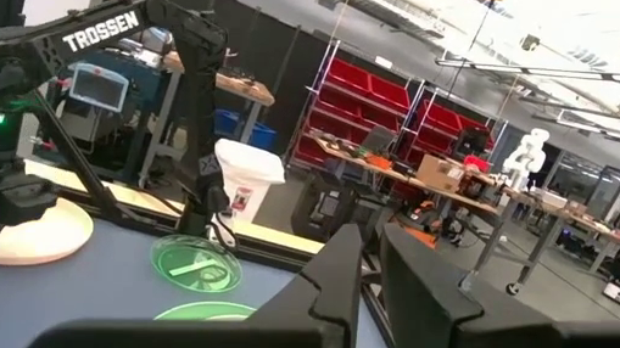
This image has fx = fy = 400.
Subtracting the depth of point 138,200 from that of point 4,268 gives -0.3 metres.
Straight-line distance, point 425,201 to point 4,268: 3.4 metres.
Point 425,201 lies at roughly 3.6 metres from the camera.
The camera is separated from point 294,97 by 4.2 metres.
